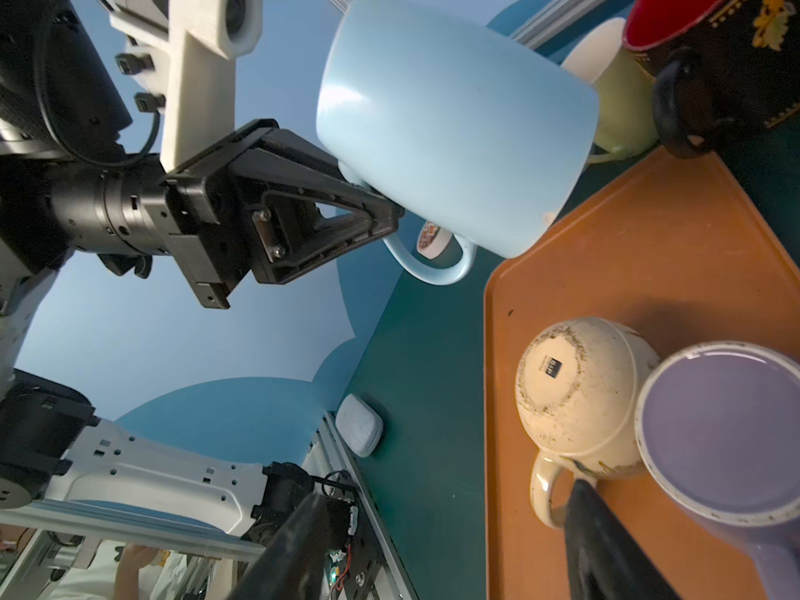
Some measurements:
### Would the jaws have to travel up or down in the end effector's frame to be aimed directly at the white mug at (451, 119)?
Up.

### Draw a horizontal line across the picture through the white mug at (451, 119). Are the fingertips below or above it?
Below.

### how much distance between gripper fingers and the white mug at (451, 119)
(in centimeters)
12.6 centimeters.

